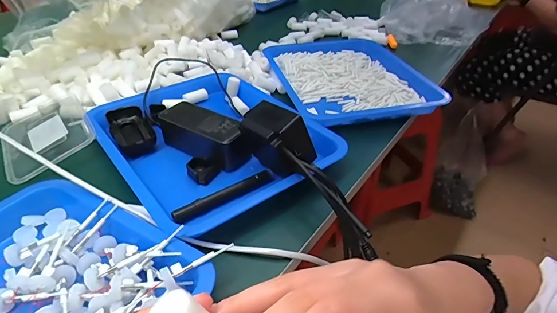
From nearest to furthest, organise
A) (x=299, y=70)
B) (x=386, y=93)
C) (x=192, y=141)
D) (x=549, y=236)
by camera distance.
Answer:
(x=192, y=141) < (x=386, y=93) < (x=299, y=70) < (x=549, y=236)

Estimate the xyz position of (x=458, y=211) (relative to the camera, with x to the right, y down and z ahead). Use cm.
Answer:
(77.8, 23.9, 152.4)

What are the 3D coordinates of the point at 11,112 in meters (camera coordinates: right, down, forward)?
(-0.427, -0.070, 0.566)

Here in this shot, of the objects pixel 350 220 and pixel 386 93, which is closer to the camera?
pixel 350 220

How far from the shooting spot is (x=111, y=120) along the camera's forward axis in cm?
54.8

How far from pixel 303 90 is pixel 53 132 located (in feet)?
1.31

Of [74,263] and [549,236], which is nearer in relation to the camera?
[74,263]

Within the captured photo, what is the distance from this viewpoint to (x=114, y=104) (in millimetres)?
551

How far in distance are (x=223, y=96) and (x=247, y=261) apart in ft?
1.12

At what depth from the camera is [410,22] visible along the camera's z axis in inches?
38.32

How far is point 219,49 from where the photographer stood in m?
0.78

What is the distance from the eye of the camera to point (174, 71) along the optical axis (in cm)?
70.2

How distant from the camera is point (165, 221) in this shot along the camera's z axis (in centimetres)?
35.9

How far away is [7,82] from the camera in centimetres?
61.9

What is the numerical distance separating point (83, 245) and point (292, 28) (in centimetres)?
79.8

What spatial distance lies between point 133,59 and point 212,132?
14.36 inches

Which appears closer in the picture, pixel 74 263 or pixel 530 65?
pixel 74 263

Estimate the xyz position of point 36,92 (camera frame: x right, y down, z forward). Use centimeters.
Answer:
(-42.4, -11.2, 62.1)

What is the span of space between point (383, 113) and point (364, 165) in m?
0.13

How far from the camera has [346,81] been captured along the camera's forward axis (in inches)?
26.33

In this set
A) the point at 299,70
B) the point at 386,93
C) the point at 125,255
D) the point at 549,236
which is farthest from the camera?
the point at 549,236

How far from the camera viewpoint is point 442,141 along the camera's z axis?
1.53 m

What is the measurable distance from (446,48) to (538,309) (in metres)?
0.73
